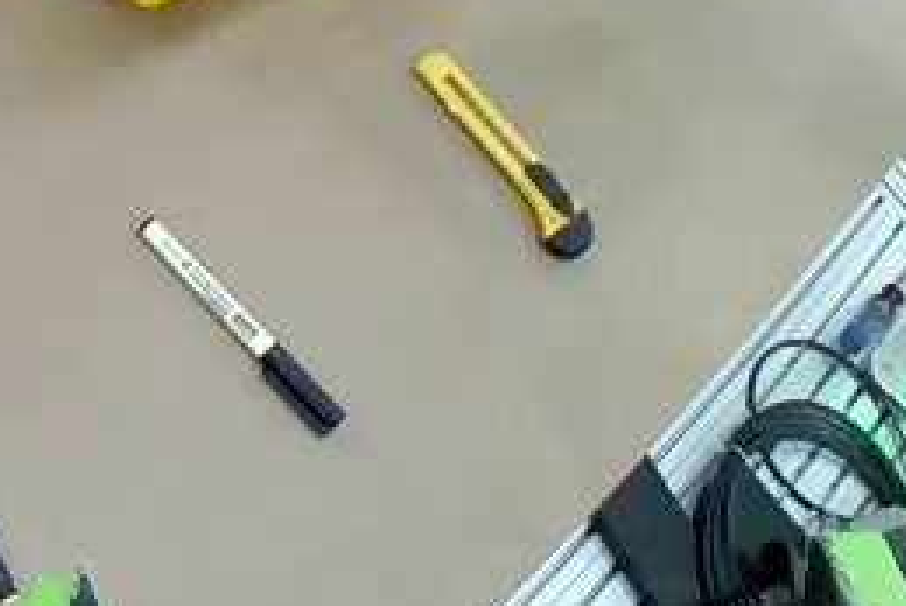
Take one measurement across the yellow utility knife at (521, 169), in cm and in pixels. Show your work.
Actual span ≈ 14.4 cm
Opposite edges: (437, 55), (584, 255)
Apparent span = sqrt((584 - 437)^2 + (255 - 55)^2) = 248 px
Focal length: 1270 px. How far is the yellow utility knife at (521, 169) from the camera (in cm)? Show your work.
Distance = focal length * actual span / apparent span = 1270 * 14.4 / 248 = 73.7 cm
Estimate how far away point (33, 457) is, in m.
0.547
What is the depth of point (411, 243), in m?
0.682
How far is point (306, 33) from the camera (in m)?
0.723
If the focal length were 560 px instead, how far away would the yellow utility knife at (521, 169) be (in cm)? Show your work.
Distance = focal length * actual span / apparent span = 560 * 14.4 / 248 = 32.5 cm
